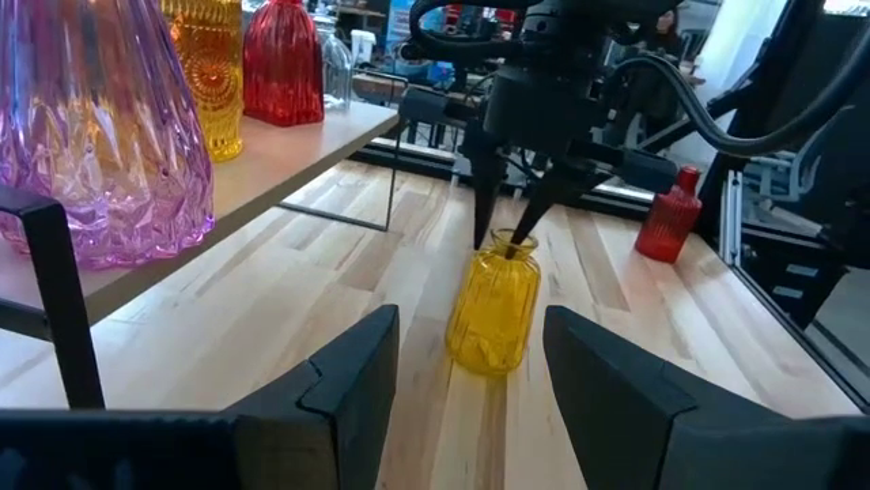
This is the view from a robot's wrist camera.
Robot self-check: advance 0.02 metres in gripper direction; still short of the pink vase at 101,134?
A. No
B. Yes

B

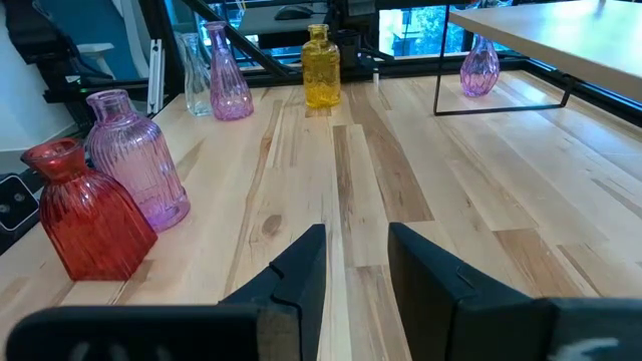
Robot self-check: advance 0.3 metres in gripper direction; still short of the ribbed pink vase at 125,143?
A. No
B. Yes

A

